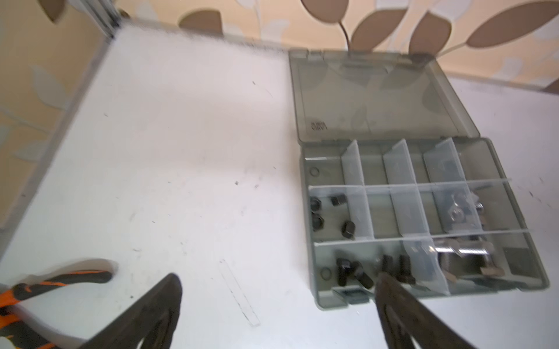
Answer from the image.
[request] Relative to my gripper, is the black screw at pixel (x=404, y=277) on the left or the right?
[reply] The answer is right.
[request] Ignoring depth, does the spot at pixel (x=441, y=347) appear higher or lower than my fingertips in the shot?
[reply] The spot at pixel (x=441, y=347) is lower in the shot.
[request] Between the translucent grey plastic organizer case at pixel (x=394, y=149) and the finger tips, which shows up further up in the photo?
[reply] In the photo, the translucent grey plastic organizer case at pixel (x=394, y=149) appears further up.
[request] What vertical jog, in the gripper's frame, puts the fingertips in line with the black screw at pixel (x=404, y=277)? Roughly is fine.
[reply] You'd move 0.15 meters down.
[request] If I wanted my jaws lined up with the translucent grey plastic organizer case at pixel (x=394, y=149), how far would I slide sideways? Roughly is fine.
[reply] I'd say 0.18 meters to the right.
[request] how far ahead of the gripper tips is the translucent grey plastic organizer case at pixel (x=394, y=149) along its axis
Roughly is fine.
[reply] That'd be 0.22 meters.
